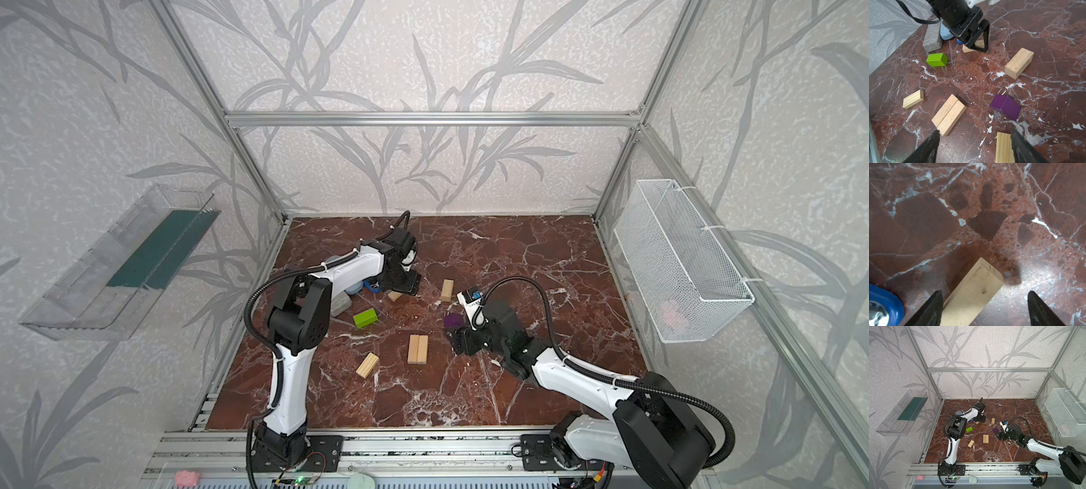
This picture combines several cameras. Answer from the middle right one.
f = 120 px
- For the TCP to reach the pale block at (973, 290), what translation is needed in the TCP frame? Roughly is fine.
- left: 9 mm; up: 8 mm; forward: 2 mm
